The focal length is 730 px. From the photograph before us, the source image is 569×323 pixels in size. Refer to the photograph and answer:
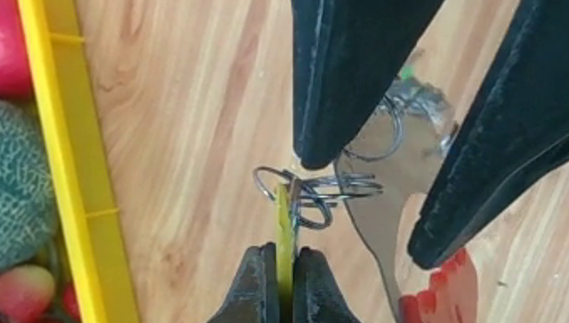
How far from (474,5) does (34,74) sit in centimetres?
27.8

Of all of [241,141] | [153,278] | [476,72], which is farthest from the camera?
[153,278]

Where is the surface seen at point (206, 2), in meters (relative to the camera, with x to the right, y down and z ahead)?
(-0.052, -0.106, 0.486)

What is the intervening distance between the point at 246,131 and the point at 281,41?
0.208 feet

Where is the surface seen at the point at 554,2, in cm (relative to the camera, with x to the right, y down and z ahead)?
(3.1, -1.8, 8.2)

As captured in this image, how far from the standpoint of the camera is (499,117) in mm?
102

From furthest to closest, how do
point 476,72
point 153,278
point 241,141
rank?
point 153,278 → point 241,141 → point 476,72

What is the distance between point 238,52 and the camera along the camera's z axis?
1.569 ft

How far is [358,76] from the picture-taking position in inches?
5.34

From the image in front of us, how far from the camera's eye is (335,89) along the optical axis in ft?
0.434

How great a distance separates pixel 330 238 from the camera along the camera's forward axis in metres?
0.456

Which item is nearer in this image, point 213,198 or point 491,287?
point 491,287

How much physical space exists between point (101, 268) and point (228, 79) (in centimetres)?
15.4

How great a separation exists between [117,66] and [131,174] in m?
0.078

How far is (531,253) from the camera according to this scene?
0.406 m

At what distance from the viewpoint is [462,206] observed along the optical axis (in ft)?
0.397

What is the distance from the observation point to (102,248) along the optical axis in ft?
1.631

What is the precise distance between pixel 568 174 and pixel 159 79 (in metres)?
0.274

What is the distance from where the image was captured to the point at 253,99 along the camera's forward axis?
475 mm

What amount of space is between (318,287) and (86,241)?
37.4 centimetres

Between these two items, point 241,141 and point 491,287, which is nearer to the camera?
point 491,287

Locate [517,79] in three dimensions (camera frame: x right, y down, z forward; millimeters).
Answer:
(31, -11, 95)
